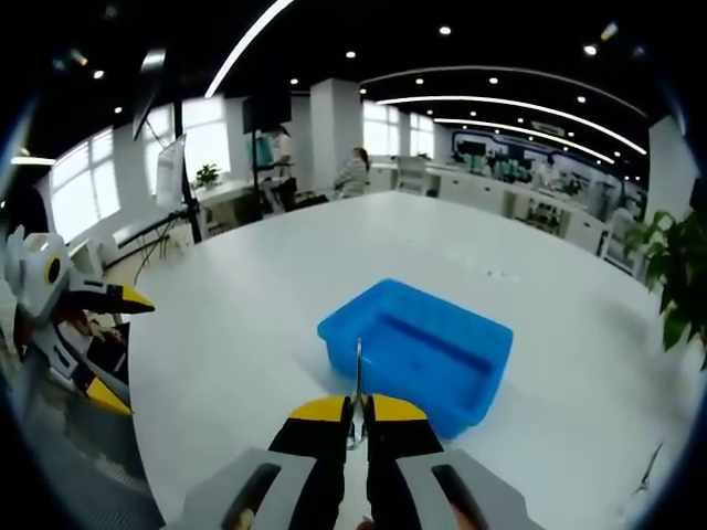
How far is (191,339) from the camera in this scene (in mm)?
261

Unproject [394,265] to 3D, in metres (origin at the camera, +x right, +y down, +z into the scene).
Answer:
(0.072, -0.034, 0.429)

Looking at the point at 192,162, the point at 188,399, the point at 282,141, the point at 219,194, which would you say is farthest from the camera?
the point at 192,162

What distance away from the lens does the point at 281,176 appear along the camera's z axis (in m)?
2.120

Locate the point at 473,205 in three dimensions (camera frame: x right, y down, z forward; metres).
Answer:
(1.293, -0.858, 2.243)

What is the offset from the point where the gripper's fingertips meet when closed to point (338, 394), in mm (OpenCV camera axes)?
(-21, 46, 83)

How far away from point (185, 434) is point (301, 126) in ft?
16.626

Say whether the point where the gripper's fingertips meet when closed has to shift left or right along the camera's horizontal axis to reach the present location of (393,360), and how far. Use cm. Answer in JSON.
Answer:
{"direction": "right", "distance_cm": 3.7}

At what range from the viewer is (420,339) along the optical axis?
266mm

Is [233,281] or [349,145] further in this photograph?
[349,145]

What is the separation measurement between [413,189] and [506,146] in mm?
3458

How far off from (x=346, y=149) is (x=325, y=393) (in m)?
4.389

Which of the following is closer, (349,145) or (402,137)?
(349,145)

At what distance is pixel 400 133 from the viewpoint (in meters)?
5.048

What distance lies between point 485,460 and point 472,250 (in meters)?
0.457

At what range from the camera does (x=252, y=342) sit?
265 mm

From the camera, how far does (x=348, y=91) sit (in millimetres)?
3142

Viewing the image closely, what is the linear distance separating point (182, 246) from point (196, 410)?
47.1cm

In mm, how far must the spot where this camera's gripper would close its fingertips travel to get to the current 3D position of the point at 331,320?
108

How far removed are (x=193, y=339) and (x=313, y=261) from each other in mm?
264

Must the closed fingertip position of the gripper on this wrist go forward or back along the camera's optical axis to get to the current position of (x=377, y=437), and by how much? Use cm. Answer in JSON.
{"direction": "back", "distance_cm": 6.0}

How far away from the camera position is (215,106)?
2703 mm

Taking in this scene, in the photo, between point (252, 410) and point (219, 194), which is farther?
point (219, 194)

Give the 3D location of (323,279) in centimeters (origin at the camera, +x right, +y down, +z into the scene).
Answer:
(-5.5, -0.6, 38.9)

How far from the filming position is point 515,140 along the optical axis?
11.877 ft

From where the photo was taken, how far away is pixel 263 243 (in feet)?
1.787

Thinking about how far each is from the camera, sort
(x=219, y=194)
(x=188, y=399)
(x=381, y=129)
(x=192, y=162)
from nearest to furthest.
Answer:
(x=188, y=399) → (x=219, y=194) → (x=192, y=162) → (x=381, y=129)
